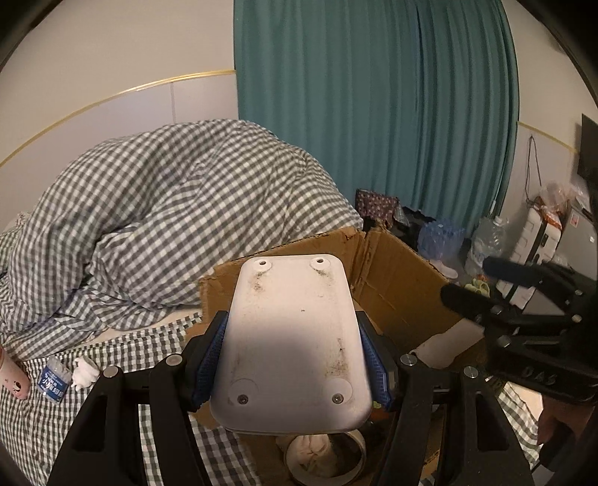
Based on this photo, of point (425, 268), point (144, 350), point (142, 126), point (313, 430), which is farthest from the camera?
point (142, 126)

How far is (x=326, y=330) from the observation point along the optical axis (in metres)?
0.098

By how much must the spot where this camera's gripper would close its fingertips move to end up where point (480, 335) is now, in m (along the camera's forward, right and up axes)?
(0.030, 0.189, -0.044)

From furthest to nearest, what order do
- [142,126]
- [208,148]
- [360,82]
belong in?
1. [360,82]
2. [142,126]
3. [208,148]

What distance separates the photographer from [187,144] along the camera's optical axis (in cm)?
37.4

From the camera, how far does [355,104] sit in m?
1.338

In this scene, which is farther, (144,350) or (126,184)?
(144,350)

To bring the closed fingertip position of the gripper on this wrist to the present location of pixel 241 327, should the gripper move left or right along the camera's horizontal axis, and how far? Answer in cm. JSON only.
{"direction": "left", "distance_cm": 2.2}

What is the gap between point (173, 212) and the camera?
336 millimetres

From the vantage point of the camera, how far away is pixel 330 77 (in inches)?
45.30

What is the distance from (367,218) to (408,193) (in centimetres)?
70.5

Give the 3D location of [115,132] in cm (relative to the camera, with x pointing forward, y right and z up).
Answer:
(76.1, -85.6, 60.3)

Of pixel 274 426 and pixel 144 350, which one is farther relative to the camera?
pixel 144 350

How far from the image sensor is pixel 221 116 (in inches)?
38.85

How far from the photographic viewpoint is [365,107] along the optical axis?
1.375 m

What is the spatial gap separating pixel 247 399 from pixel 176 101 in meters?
1.239

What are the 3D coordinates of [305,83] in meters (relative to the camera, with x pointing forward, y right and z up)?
(1.113, 0.091, 1.044)

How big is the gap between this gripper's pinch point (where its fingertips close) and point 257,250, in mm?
284

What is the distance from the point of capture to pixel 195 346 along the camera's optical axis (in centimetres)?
8.6

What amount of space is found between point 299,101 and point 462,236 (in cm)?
150.7

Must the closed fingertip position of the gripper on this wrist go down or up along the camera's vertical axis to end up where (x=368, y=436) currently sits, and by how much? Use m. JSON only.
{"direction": "down", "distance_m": 0.162}

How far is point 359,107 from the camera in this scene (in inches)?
53.63

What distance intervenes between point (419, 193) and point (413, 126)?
2.166ft

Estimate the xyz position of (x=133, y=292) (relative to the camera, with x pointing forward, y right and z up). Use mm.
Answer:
(336, -277, -64)

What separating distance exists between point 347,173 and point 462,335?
1.664 meters

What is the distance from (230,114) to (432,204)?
6.217 ft

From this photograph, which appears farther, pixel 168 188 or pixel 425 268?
pixel 168 188
